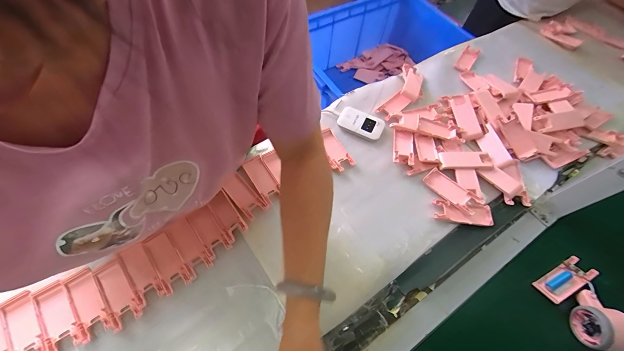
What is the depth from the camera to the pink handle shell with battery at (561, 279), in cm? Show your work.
Edges: (549, 299), (593, 268)
True span across the view ≈ 9.1 cm
Span in pixels = √((593 − 549)² + (299 − 268)²) = 54 px
Focal length ≈ 280 px
Distance from the camera = focal length × true span / span in pixels = 280 × 9.1 / 54 = 47.2 cm
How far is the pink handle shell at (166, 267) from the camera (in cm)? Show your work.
Edges: (156, 235), (186, 284)
True span across the view ≈ 9.2 cm
Span in pixels = √((186 − 156)² + (284 − 235)²) = 57 px
Distance from the camera = focal length × true span / span in pixels = 280 × 9.2 / 57 = 45.2 cm
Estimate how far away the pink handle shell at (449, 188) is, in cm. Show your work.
Edges: (431, 169), (483, 204)
True span across the view ≈ 11.9 cm
Span in pixels = √((483 − 431)² + (204 − 169)²) = 63 px
Distance from the camera = focal length × true span / span in pixels = 280 × 11.9 / 63 = 52.9 cm
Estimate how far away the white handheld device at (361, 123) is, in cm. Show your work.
Edges: (339, 115), (382, 132)
True span across the view ≈ 10.0 cm
Span in pixels = √((382 − 339)² + (132 − 115)²) = 46 px
Distance from the camera = focal length × true span / span in pixels = 280 × 10.0 / 46 = 60.9 cm
